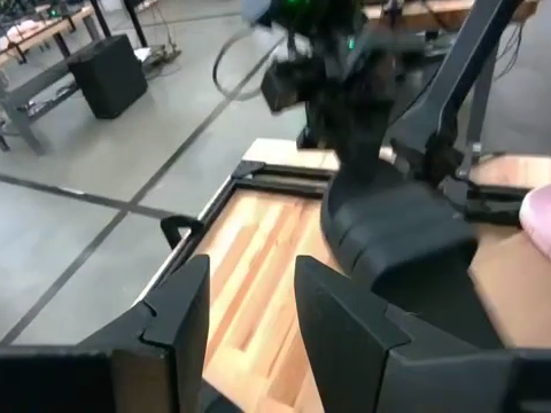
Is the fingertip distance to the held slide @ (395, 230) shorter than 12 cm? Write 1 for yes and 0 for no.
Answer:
0
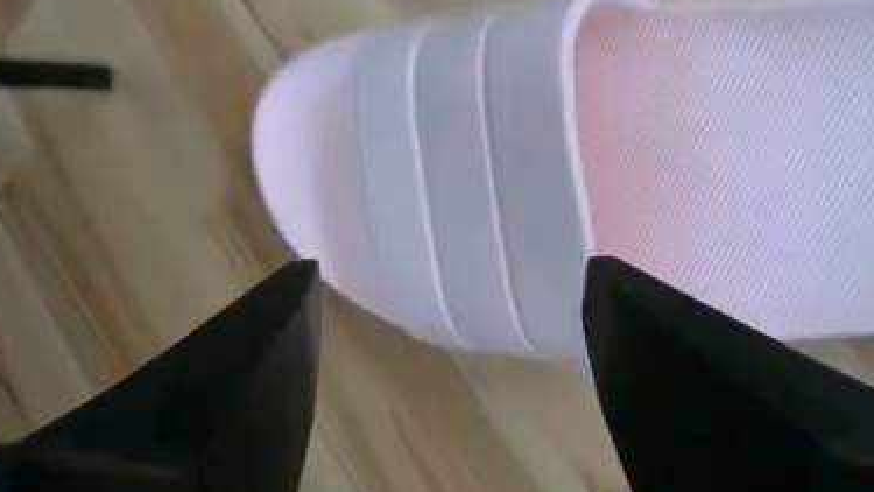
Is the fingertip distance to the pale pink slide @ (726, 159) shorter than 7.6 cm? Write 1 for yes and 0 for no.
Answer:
0
